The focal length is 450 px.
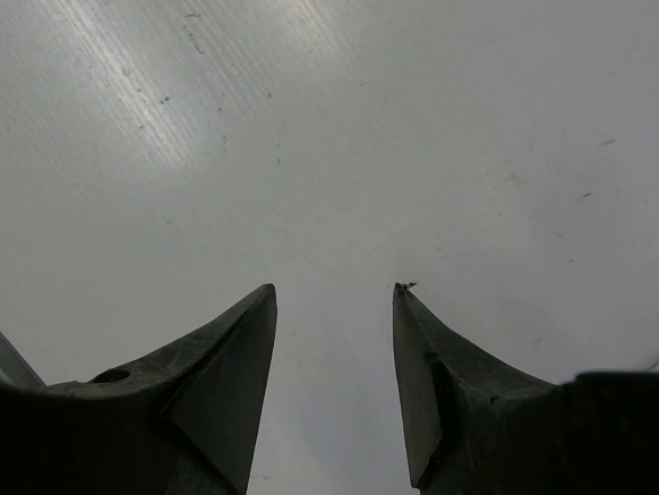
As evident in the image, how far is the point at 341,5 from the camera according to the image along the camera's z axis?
26.0 centimetres

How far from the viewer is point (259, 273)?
0.960 ft

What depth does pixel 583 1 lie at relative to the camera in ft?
0.84

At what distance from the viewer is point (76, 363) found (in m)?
0.31

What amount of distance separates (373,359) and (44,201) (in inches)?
9.24

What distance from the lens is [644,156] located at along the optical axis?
274 mm

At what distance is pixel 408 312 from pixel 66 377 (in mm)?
286

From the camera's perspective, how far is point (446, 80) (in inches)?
10.52

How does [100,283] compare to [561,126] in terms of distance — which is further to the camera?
[100,283]

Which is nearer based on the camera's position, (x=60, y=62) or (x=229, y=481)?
(x=229, y=481)

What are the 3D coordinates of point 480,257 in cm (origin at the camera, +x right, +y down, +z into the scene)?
(9.9, 0.7, 28.8)

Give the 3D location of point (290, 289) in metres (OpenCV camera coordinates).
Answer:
(-0.025, 0.027, 0.294)

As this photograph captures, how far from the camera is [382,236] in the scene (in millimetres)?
287

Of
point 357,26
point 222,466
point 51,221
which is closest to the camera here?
point 222,466

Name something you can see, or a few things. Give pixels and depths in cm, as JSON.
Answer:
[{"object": "table", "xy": [147, 74], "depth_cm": 26.9}]

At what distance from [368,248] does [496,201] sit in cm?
8.8

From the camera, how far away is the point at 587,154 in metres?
0.27

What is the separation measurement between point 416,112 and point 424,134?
0.01 meters
